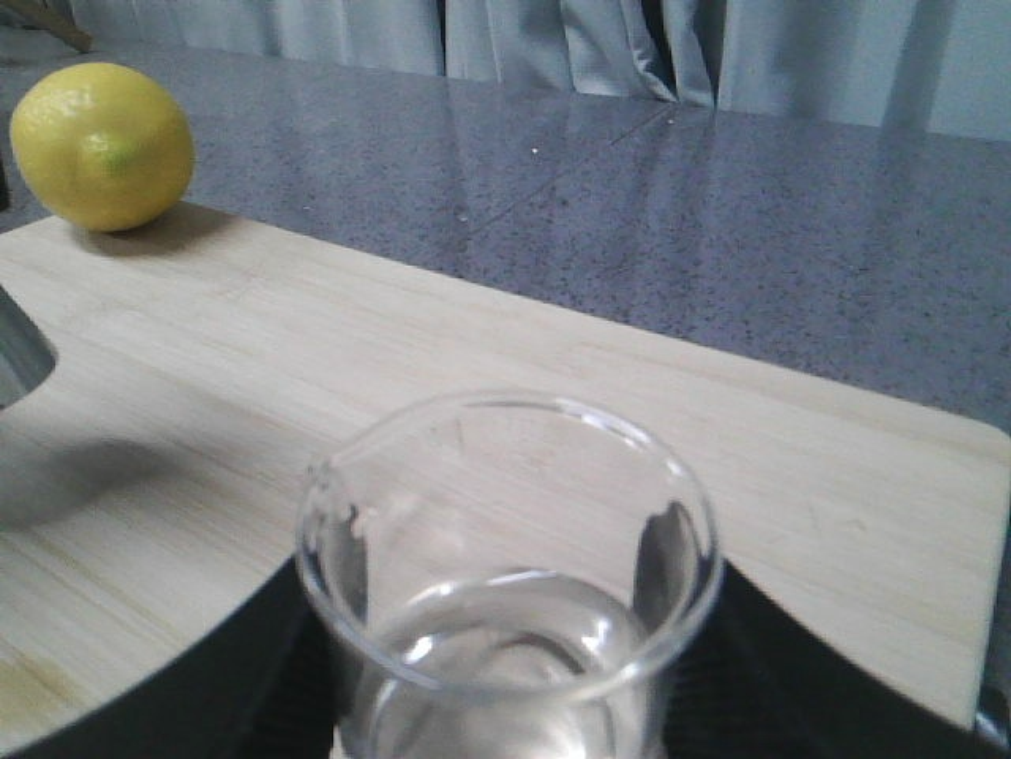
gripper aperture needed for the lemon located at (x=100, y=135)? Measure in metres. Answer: Approximately 0.063 m
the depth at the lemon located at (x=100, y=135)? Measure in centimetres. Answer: Approximately 28.4 cm
